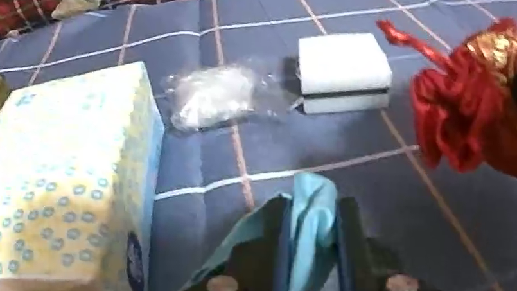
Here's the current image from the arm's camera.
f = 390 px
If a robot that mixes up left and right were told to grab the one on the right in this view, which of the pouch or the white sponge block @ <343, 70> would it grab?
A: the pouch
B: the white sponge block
B
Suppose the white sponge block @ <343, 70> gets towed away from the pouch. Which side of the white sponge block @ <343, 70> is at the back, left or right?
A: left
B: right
B
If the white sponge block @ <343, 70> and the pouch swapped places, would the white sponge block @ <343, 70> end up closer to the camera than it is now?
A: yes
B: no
A
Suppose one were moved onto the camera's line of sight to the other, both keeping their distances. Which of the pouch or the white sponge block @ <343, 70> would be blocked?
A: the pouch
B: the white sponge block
B
